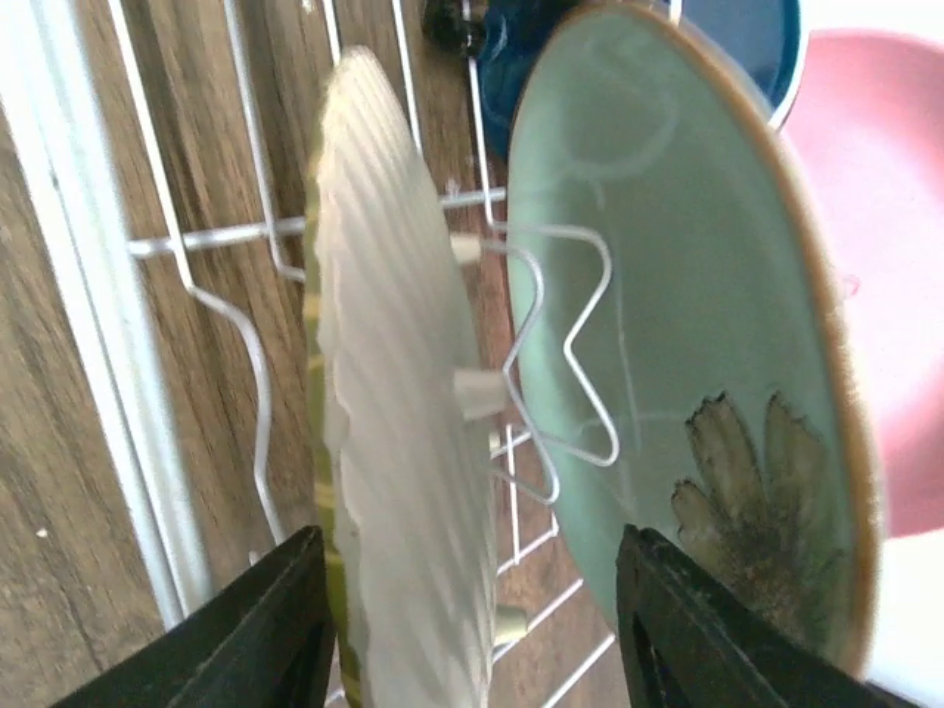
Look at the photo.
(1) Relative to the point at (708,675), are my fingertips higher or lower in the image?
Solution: Higher
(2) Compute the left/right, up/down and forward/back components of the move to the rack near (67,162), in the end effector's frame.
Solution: 10.8 cm left, 5.4 cm up, 8.2 cm forward
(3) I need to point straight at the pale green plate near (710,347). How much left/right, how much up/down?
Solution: 4.6 cm right, 2.5 cm up
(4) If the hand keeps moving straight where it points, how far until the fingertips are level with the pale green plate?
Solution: 3.2 cm
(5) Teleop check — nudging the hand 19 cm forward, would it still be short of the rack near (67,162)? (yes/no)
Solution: No
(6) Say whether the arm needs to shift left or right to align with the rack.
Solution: Left
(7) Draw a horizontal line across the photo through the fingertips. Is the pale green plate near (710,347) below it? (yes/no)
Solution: No
